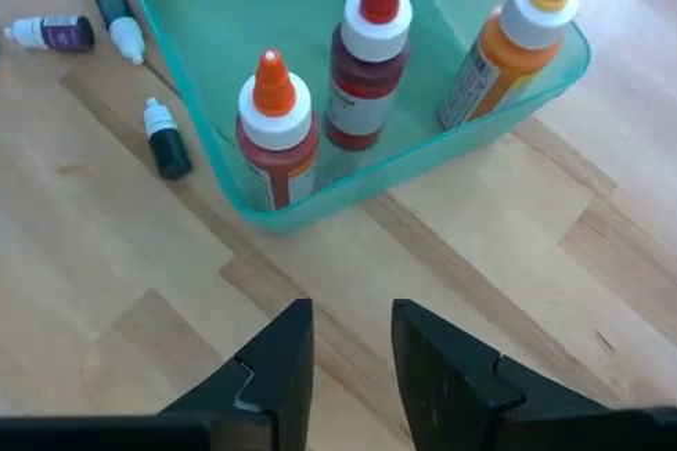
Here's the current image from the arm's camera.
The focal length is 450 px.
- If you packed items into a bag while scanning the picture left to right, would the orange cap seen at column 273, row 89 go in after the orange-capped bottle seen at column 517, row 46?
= no
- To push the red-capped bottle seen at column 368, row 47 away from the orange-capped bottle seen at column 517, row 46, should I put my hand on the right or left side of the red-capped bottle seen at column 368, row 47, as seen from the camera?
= right
